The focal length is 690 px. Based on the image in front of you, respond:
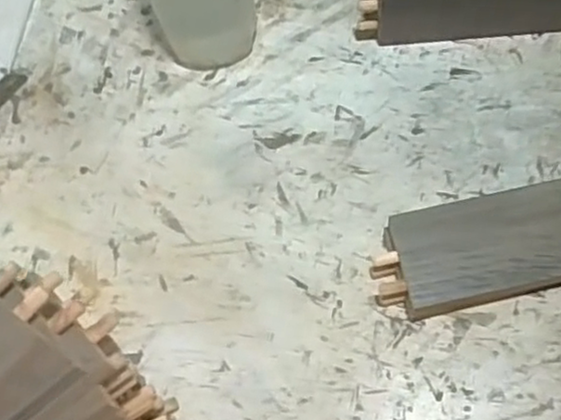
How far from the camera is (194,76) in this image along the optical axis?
55.6 centimetres

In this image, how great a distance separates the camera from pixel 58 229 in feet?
1.687

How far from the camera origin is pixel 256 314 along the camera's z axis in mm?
469

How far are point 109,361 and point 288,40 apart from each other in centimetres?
31.7

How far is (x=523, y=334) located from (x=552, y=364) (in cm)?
2.6

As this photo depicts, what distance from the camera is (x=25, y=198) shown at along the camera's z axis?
52.8cm

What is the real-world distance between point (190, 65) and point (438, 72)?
0.644 feet

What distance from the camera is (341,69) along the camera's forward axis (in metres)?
0.546

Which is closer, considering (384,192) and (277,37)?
(384,192)

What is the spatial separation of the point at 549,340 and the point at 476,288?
65 mm

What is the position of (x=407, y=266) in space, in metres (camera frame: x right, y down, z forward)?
(0.083, 0.037, 0.442)

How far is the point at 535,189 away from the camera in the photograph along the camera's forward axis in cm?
45.2

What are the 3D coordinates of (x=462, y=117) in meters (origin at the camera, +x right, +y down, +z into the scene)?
(0.138, -0.071, 0.517)

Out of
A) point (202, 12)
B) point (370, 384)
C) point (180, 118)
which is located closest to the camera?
point (370, 384)

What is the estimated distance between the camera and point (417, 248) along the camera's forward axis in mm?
445

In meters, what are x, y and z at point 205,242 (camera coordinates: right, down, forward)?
(-0.053, 0.023, 0.494)

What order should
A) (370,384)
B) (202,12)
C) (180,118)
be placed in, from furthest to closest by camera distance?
(180,118), (202,12), (370,384)

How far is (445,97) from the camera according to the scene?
0.526 metres

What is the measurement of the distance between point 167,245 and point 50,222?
0.300 ft

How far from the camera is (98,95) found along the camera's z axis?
1.832 feet

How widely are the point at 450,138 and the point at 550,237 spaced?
11.5 cm

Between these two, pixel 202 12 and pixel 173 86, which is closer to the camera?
pixel 202 12

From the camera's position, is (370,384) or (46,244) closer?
(370,384)
